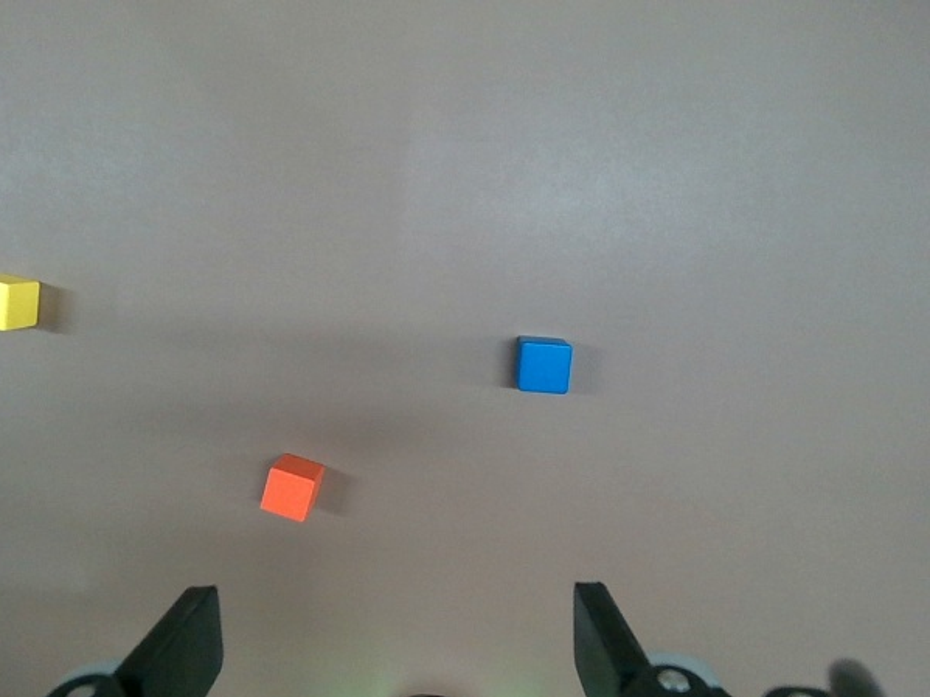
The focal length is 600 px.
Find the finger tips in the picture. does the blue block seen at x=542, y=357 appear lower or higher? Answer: Higher
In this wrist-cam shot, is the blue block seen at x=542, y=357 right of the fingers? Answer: Yes
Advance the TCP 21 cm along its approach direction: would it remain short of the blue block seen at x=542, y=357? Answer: Yes
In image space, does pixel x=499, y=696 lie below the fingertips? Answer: Yes
